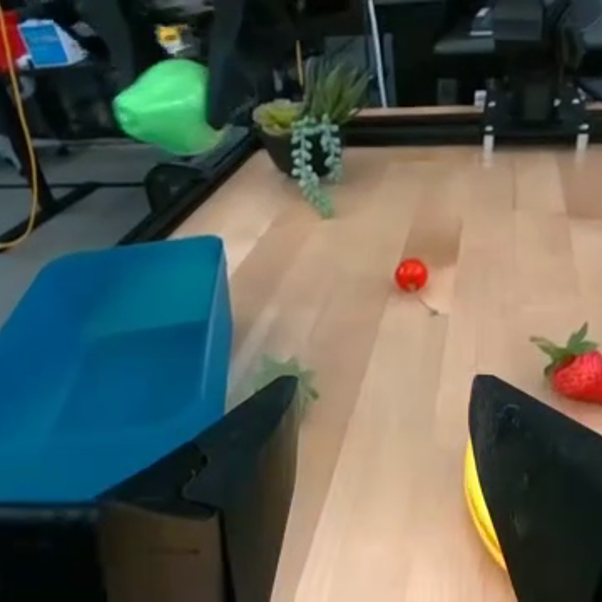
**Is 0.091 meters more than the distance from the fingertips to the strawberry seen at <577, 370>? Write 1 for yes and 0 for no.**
0

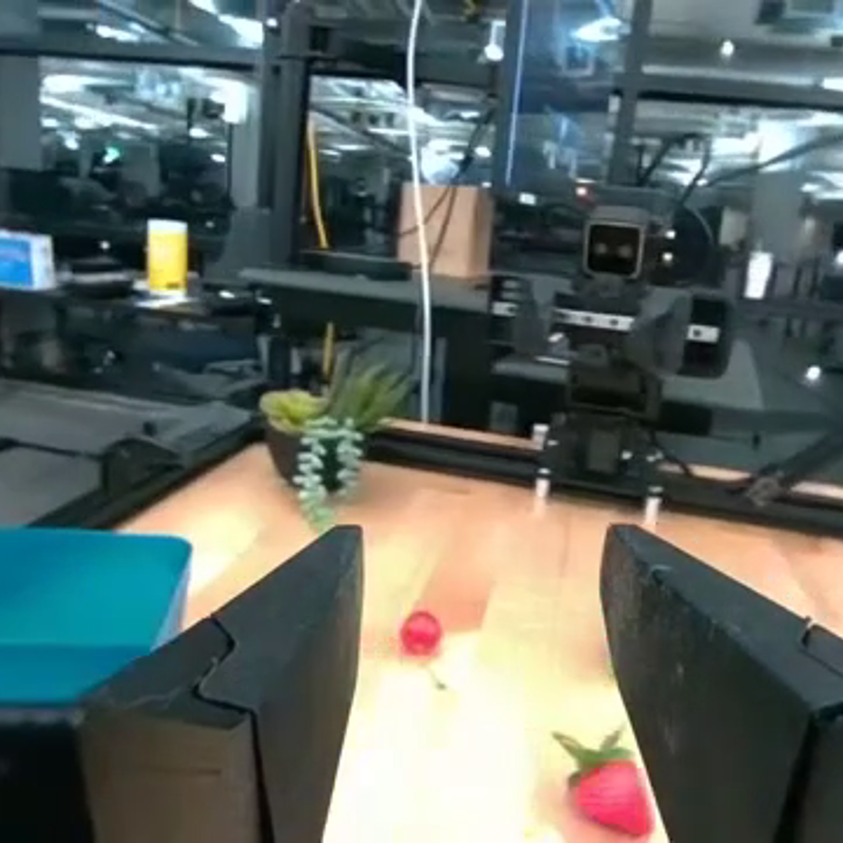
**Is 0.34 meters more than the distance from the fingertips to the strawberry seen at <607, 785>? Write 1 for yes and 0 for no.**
1

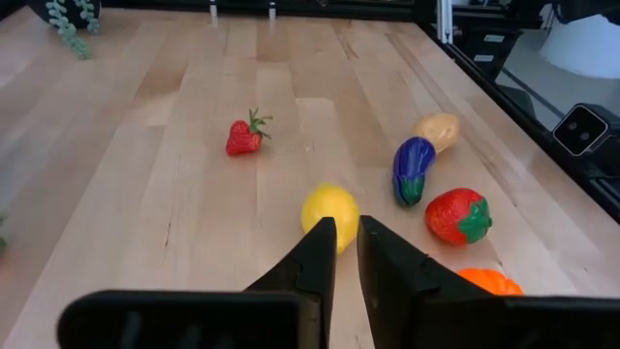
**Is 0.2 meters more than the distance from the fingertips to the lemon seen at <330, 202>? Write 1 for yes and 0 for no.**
1

